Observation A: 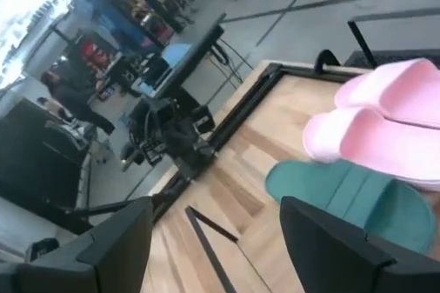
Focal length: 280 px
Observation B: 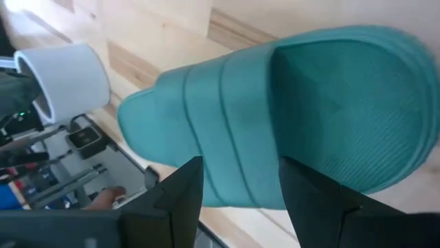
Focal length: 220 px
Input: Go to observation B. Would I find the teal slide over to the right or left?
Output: right
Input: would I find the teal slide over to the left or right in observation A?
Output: right
